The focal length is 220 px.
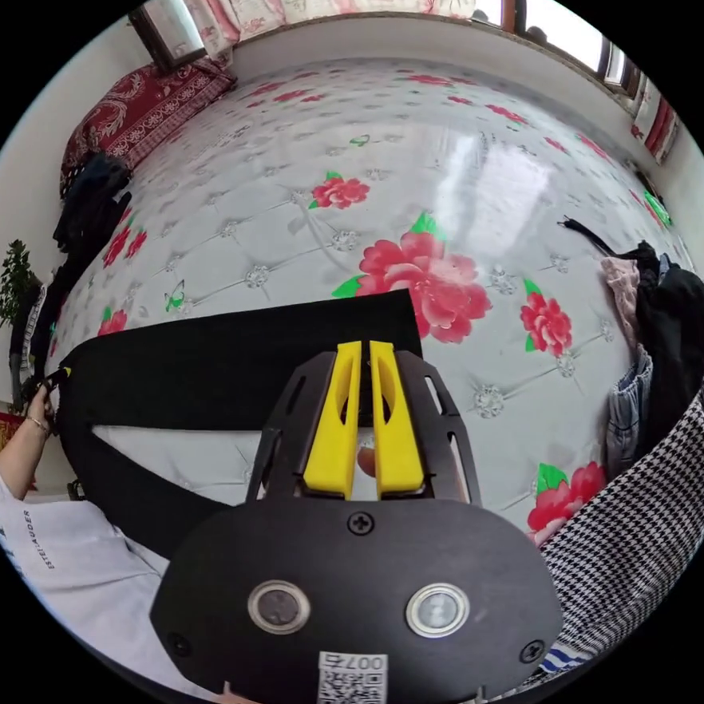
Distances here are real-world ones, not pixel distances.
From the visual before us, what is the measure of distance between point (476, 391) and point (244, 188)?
51.2 centimetres

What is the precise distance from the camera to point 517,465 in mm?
191

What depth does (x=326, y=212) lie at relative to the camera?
293 millimetres

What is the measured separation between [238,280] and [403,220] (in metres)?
0.245

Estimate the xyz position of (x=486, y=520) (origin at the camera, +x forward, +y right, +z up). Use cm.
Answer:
(4.1, 3.4, -4.2)

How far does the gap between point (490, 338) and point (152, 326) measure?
0.485 meters

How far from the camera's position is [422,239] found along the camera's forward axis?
0.266m

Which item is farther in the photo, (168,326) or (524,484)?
(168,326)

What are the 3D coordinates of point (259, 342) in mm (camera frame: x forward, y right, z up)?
(248, -107, 12)

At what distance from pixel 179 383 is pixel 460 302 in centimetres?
37.1

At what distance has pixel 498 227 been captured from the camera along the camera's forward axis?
0.262 meters

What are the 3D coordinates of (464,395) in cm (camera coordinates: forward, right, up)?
(21.6, 11.9, -4.6)

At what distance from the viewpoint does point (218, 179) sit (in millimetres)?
369

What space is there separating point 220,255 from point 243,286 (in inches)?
3.45

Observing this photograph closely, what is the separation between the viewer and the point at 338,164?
0.323 metres

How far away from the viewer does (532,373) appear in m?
0.212

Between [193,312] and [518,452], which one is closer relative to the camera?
[518,452]

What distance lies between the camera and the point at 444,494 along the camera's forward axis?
0.053 m

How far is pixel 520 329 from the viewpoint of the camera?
0.738ft

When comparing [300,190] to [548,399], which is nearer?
[548,399]

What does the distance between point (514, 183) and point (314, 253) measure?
0.405 metres
